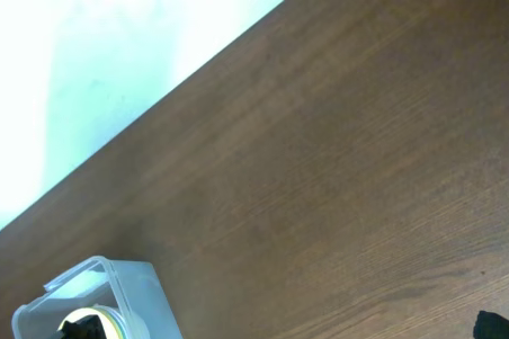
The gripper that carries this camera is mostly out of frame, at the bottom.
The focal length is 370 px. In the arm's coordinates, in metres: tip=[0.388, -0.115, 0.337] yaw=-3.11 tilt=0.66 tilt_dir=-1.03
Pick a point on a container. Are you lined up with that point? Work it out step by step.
Container: at (113, 286)
Where the gripper would land if lowered straight down: (389, 271)
Error right in the image ≈ -0.312 m
Error up in the image ≈ -0.022 m
Image right, in the arm's axes = (cos(yaw), sin(yaw)) = (cos(-3.11), sin(-3.11)) = (-1.000, -0.032)
Image up, in the arm's axes = (-sin(yaw), cos(yaw)) = (0.032, -1.000)
Move = error right * image right + error up * image up = -0.312 * (-1.000, -0.032) + (-0.022) * (0.032, -1.000) = (0.311, 0.032) m
Goal = tip + move = (0.388, -0.115) + (0.311, 0.032) = (0.699, -0.083) m
Distance to move = sqrt(0.311^2 + 0.032^2) = 0.313 m
Lined up (within 0.02 m)? 0.313 >= 0.02, so no
